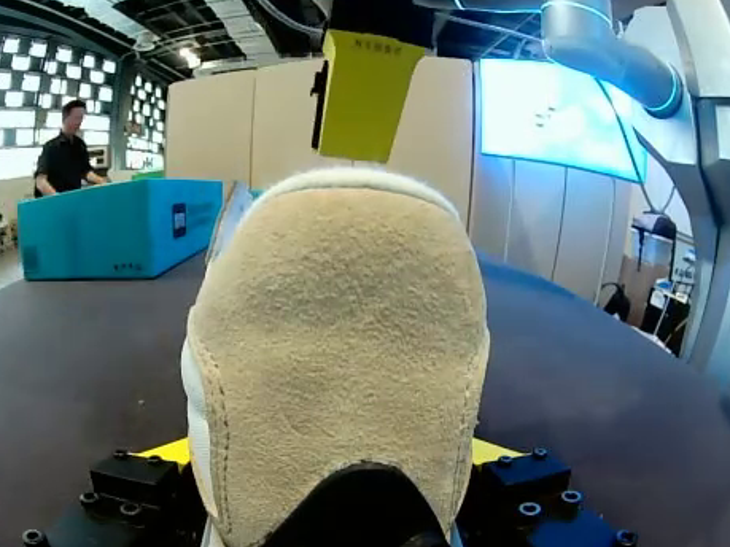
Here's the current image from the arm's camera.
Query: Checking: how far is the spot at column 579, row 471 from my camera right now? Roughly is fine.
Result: 13 cm
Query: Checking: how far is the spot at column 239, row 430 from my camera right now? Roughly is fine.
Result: 6 cm
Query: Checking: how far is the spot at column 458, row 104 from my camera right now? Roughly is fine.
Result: 201 cm
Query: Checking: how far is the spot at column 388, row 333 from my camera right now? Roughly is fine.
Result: 7 cm
